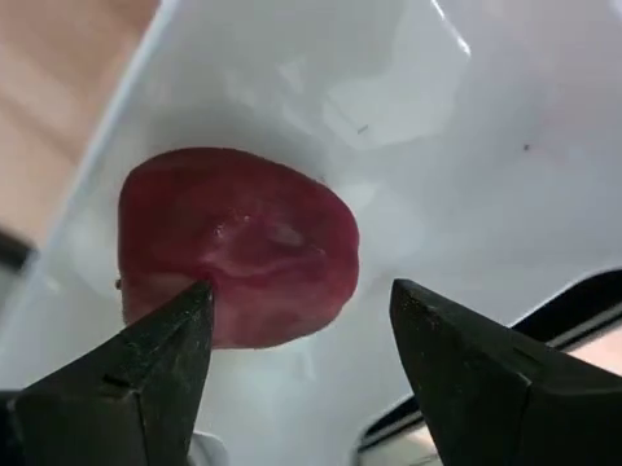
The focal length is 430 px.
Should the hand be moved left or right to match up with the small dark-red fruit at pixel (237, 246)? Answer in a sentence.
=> Horizontally, the small dark-red fruit at pixel (237, 246) is offset from the gripper to the left.
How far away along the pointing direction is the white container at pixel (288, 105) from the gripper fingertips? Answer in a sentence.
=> The forward offset of the white container at pixel (288, 105) from the gripper's fingertips along the tool axis is 5.9 cm.
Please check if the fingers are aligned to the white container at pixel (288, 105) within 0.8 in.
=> no
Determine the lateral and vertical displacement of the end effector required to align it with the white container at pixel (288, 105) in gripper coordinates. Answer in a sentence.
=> It's 0.5 cm to the left and 4.5 cm up in the gripper's frame.
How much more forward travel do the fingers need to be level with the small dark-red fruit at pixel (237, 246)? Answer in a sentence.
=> Ignoring sideways offset, the small dark-red fruit at pixel (237, 246) is ahead of the fingertips along the gripper's pointing direction by 1.3 cm.
